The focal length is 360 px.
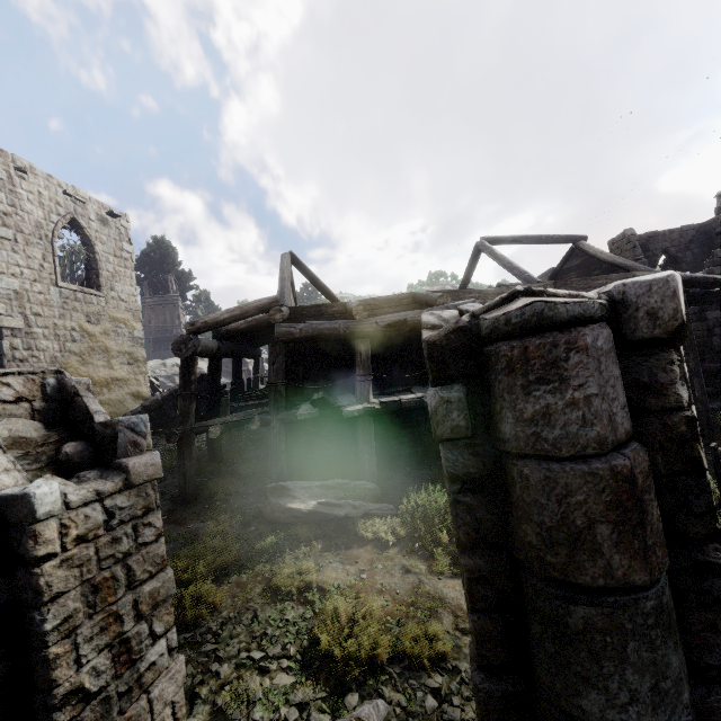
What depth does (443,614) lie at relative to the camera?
541cm

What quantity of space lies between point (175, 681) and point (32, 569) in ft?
7.12

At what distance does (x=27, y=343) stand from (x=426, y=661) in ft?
48.7

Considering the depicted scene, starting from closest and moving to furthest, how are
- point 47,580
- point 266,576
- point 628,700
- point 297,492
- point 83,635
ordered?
point 628,700, point 47,580, point 83,635, point 266,576, point 297,492

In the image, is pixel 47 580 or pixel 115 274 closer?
pixel 47 580

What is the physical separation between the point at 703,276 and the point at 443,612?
1505 centimetres

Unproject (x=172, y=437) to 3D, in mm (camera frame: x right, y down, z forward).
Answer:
(-4573, 1881, 8789)

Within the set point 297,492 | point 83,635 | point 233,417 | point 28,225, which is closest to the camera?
point 83,635

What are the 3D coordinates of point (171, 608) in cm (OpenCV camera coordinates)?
(-213, 281, 408)

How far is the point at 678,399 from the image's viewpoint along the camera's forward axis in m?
1.84

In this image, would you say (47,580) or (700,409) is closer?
(47,580)

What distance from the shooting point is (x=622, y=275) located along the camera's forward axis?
1280 centimetres

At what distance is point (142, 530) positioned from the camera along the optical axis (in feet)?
12.8

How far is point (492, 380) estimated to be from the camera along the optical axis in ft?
6.52

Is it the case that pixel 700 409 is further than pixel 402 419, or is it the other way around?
pixel 700 409

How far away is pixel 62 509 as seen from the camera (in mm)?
3172

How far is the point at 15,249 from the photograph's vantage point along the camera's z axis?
12.2 metres

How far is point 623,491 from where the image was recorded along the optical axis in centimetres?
164

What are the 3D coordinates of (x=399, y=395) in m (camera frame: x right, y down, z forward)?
(1.08, 0.98, 10.00)

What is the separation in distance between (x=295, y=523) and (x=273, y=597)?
6.59ft

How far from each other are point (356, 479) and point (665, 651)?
29.5ft

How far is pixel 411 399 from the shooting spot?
31.1ft

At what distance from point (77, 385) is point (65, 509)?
1.68 metres
